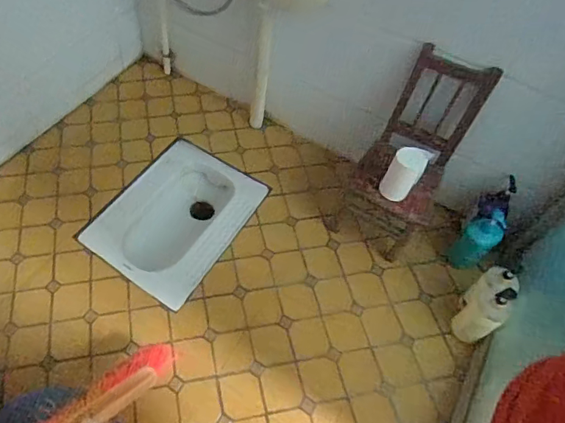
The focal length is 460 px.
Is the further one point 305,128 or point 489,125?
point 305,128

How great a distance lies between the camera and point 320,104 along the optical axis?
1.626m

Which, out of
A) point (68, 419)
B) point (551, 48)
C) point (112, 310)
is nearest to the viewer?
point (68, 419)

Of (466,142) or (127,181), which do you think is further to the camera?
(127,181)

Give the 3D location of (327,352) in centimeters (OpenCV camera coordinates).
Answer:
(11.8, 38.6, 135.0)

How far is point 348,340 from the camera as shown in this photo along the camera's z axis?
4.512ft

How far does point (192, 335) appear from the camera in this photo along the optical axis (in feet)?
4.270

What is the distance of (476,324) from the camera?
1.341 meters

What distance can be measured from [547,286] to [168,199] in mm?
1146

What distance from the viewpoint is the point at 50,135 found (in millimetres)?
1613

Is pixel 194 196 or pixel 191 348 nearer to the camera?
pixel 191 348

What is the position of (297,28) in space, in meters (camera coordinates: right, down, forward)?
(0.048, -0.585, 1.414)

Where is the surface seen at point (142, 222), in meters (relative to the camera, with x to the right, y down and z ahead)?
(-0.489, 0.038, 1.560)

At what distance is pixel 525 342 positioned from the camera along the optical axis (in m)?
1.187

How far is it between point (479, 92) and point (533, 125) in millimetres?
179

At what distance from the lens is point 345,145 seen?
1.723 metres

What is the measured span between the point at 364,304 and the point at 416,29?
0.811 metres

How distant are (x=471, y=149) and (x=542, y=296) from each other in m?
0.434

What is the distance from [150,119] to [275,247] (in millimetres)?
688

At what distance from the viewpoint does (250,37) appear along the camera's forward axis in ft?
4.908

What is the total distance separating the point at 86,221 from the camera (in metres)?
1.436

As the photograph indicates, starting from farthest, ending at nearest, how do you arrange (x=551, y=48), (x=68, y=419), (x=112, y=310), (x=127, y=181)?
(x=127, y=181) > (x=112, y=310) > (x=551, y=48) > (x=68, y=419)

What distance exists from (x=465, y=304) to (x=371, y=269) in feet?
0.894
